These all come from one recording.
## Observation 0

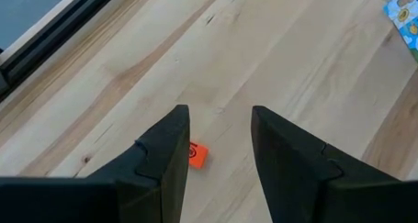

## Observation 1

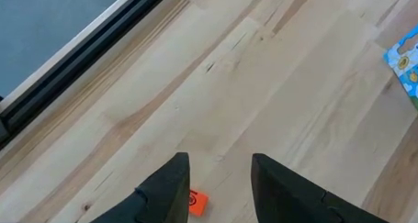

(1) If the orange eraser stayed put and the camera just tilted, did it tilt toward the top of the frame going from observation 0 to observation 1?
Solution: Yes
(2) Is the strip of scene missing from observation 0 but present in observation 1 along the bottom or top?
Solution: Top
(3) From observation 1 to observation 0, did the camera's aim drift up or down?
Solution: Down
